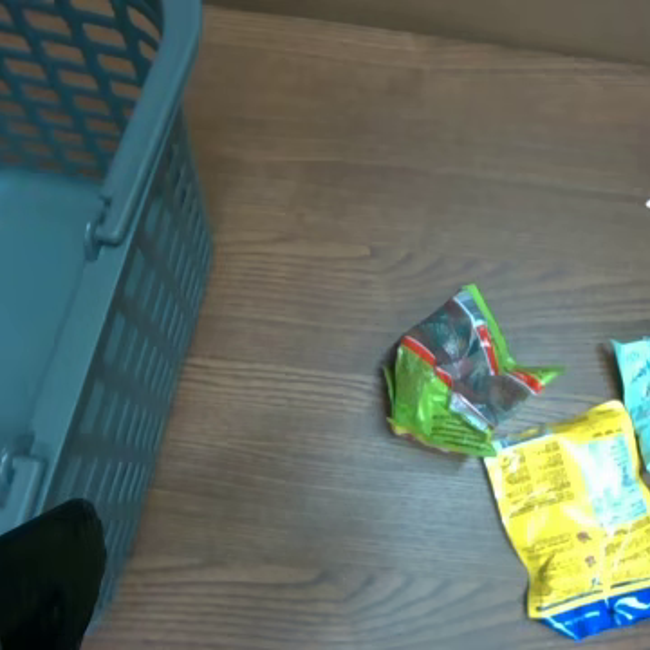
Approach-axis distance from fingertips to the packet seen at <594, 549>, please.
0.277 meters
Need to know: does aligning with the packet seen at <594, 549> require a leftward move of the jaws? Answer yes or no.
No
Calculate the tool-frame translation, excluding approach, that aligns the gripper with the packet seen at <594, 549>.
Right by 0.155 meters, down by 0.300 meters
